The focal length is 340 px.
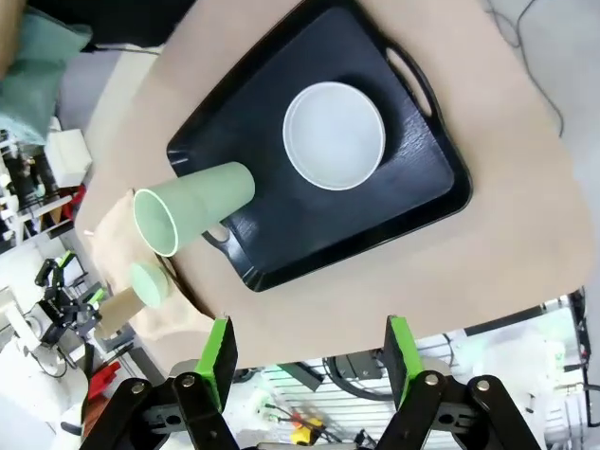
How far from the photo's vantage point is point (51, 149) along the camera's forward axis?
7.324ft

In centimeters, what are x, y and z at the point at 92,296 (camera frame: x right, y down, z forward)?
(-36.9, 12.4, 52.6)

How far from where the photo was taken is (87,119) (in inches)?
91.52

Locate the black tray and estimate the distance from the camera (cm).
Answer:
(424,196), 37.1 cm

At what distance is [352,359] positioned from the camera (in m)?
0.726

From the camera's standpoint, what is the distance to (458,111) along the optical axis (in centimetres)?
31.8

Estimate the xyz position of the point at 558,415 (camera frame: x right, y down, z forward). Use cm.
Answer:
(56.3, 41.2, 51.0)

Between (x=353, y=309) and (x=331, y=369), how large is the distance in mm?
354

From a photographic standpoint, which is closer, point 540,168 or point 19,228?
point 540,168

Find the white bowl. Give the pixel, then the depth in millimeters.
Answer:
(334, 135), 384 millimeters

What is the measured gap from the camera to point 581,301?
437 millimetres

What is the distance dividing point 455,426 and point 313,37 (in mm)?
395

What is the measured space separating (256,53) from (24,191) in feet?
9.561

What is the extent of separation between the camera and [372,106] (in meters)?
0.313

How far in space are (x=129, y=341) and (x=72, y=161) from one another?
2.238 meters

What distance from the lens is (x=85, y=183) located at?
2.615 meters

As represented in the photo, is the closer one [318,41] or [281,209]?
[318,41]

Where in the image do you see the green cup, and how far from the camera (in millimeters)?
(190, 214), 383 millimeters

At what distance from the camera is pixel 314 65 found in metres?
0.376
